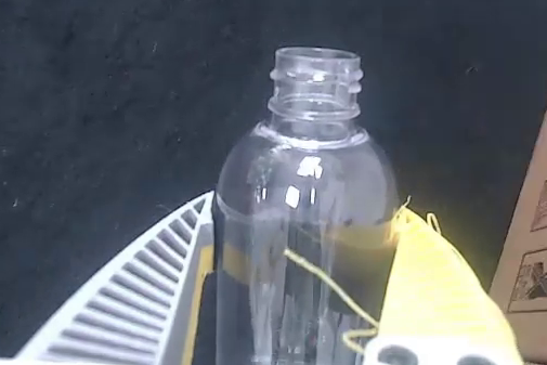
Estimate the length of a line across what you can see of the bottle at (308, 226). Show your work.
Physical size ≈ 4.1 cm
Edge pixels: (215, 226), (390, 226)
Apparent size = 390 - 215 = 175 px
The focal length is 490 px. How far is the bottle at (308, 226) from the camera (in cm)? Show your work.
Depth = focal length · physical size / apparent size = 490 · 4.1 / 175 = 11.5 cm
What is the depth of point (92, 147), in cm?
17.0
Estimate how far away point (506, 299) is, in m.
0.169
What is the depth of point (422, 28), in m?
0.216
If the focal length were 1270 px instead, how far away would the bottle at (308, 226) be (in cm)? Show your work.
Depth = focal length · physical size / apparent size = 1270 · 4.1 / 175 = 29.8 cm
